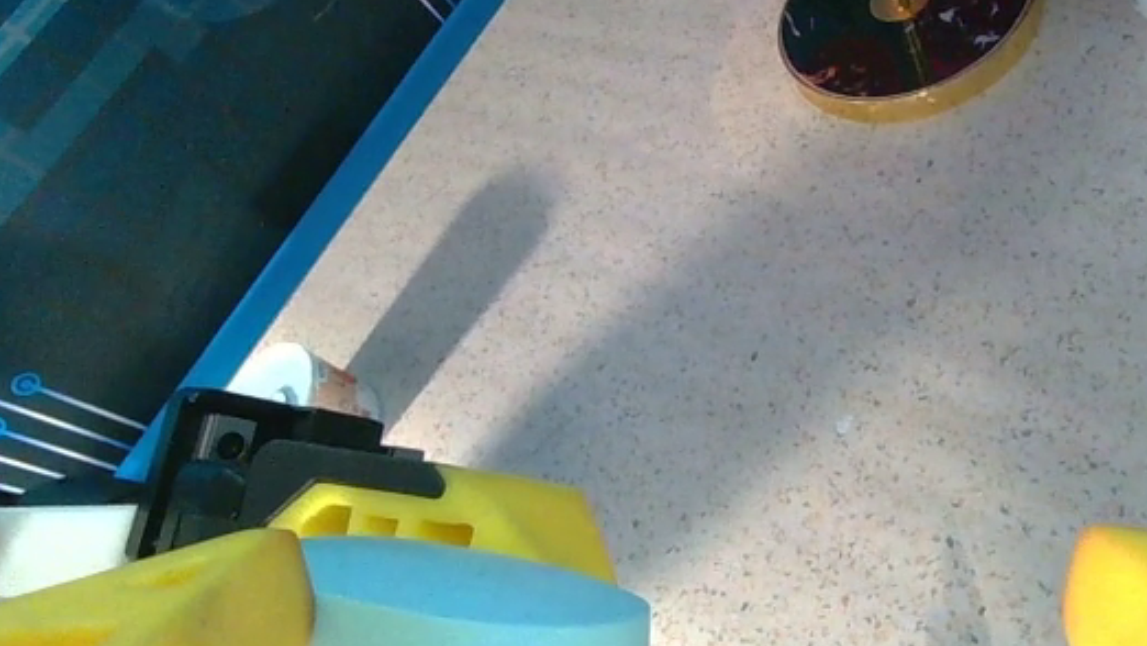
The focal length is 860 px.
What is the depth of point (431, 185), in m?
0.663
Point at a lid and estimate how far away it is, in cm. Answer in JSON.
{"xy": [462, 620], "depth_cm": 9.3}
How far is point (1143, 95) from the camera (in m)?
0.430
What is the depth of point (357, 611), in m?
0.095
